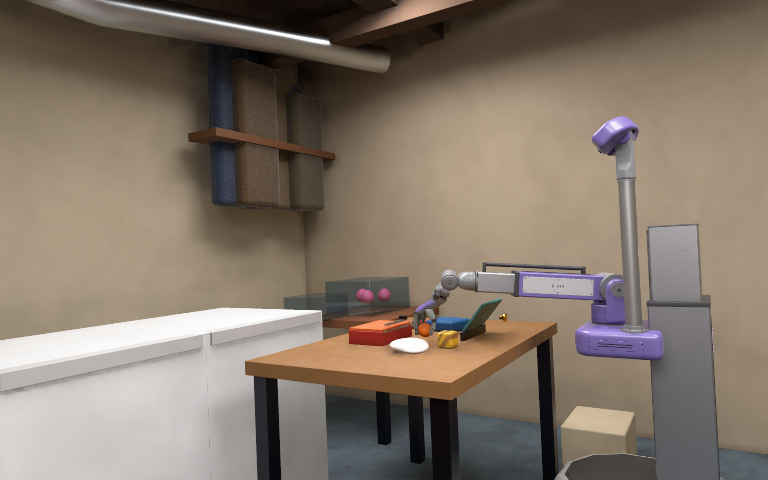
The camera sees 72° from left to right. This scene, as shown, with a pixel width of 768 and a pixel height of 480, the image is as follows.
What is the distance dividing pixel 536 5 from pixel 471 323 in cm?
226.3

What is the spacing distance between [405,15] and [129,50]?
161.5 centimetres

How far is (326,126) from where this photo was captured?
4.192 meters

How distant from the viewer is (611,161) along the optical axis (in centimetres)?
309.4

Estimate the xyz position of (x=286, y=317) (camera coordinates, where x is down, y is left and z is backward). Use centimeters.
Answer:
(34.7, 43.6, -236.3)

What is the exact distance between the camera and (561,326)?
3249 mm

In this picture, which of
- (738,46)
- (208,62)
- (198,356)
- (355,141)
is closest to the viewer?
(198,356)

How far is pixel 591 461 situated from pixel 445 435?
0.972 metres

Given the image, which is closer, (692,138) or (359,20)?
(692,138)

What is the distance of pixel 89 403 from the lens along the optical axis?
1.605 metres

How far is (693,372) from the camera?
1731 mm

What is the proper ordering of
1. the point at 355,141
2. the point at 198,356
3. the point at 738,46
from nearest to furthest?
1. the point at 198,356
2. the point at 738,46
3. the point at 355,141

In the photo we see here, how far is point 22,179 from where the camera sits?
2557 mm

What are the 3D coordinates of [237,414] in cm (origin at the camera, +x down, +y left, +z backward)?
(69.3, 58.2, -209.7)

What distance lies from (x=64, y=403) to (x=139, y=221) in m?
1.709

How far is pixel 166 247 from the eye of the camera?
3.218m

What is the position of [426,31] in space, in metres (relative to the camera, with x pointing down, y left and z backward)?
(-1.364, -0.278, -3.456)

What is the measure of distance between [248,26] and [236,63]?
410 mm

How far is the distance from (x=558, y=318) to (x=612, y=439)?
883 mm

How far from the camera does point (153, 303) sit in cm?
312.5

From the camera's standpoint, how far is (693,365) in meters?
1.730

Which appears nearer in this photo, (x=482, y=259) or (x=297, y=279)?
(x=482, y=259)
